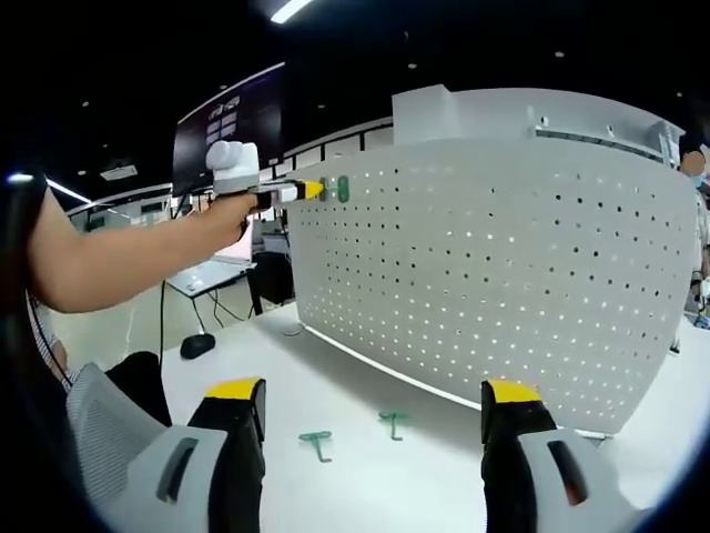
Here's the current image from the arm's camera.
Q1. how far apart the wall screen seen at [227, 122] and the point at [463, 414]
(Unit: centimetres)
A1. 95.5 cm

Q2. Which one is more distant from the lens: the white table seen at [366, 444] or the wall screen seen at [227, 122]?
A2. the wall screen

Q3. How much further from the lens than the point at [526, 141] is the point at [233, 97] (centimetres)?
A3. 33.3 cm

Q4. farther from camera: the point at [463, 414] than the point at [307, 178]? Reply YES or NO.
A4. NO

Q5. Determine whether the point at [244, 253] is positioned farther from the camera than the point at [342, 143]. Reply YES or NO.
A5. NO

Q6. How far is the point at [242, 339] from where the picture was taken (centimetres)?
A6. 49.6 cm

